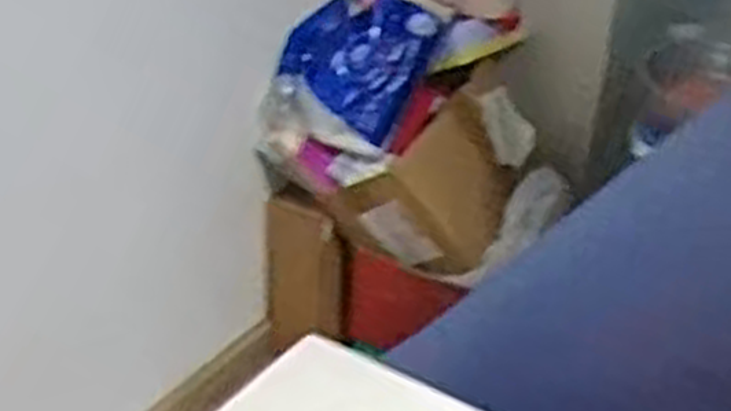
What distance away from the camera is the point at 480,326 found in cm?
105.4

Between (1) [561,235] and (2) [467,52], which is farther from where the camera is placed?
(2) [467,52]

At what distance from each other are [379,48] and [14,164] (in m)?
0.581

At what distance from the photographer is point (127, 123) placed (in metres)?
0.944

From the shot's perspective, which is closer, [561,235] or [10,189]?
[10,189]

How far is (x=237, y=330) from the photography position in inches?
57.46

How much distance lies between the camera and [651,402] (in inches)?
39.54

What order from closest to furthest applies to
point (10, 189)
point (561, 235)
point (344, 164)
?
point (10, 189) < point (561, 235) < point (344, 164)

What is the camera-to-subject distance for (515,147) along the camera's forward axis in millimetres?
1423

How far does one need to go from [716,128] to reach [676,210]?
0.278 feet

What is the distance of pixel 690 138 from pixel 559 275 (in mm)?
181

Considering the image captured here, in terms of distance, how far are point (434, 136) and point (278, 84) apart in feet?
0.664

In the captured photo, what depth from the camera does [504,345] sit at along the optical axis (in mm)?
1039

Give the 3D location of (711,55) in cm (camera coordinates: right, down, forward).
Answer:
(35.8, -15.5, 109.6)

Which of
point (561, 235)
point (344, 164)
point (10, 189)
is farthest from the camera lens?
point (344, 164)

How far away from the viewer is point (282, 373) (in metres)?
0.904

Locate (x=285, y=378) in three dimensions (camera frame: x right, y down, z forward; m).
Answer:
(-0.063, 0.138, 0.900)

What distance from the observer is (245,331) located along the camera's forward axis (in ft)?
4.808

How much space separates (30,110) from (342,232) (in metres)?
0.623

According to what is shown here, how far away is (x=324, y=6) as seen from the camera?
136.0cm

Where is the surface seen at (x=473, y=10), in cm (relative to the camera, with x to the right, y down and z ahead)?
(13.7, -24.9, 137.5)

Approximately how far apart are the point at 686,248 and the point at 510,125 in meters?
0.490

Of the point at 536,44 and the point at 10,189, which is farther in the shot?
the point at 536,44
